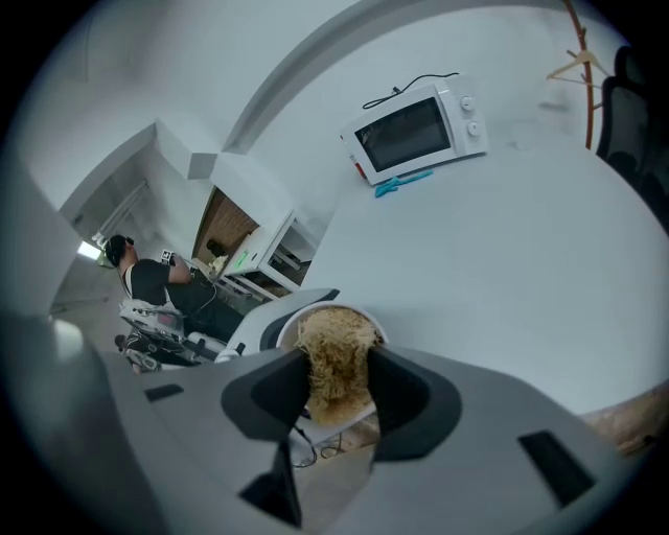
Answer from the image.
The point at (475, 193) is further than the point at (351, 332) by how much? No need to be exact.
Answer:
7 inches.
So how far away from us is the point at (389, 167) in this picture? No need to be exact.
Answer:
19 inches.
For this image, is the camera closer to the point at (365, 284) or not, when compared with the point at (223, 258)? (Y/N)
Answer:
Y.
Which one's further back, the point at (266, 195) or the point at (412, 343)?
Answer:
The point at (266, 195).
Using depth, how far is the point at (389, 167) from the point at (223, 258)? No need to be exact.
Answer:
85 inches.
